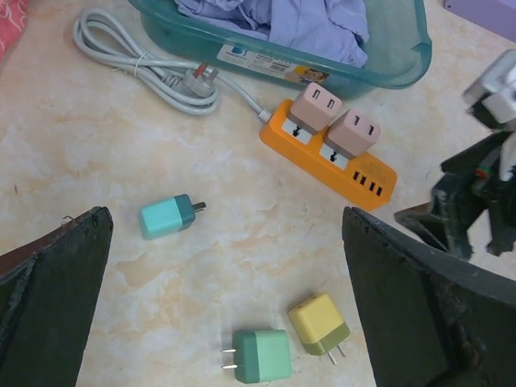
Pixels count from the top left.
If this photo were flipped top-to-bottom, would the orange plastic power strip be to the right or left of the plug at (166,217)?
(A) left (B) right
B
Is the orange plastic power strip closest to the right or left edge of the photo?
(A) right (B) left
A
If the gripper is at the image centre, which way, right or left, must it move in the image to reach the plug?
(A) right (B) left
B
